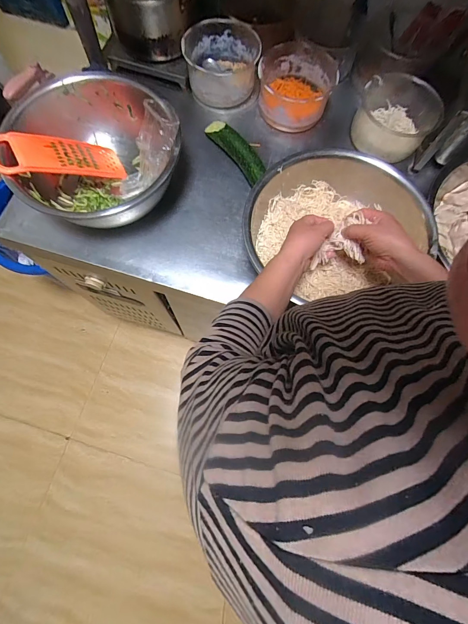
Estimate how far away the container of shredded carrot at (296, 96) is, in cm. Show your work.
Endpoints: (298, 40), (298, 133)
Real size: about 22.1 cm
Apparent size = 133 - 40 = 93 px
Focal length: about 300 px
Distance from the camera = focal length * real size / apparent size = 300 * 22.1 / 93 = 71.3 cm
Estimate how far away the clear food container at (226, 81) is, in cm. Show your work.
Endpoints: (221, 18), (221, 109)
Real size: about 21.8 cm
Apparent size = 109 - 18 = 91 px
Distance from the camera = focal length * real size / apparent size = 300 * 21.8 / 91 = 71.9 cm
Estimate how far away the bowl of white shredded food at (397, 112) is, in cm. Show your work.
Endpoints: (415, 76), (382, 160)
Real size: about 21.0 cm
Apparent size = sqrt((415 - 382)^2 + (160 - 76)^2) = 90 px
Distance from the camera = focal length * real size / apparent size = 300 * 21.0 / 90 = 70.0 cm
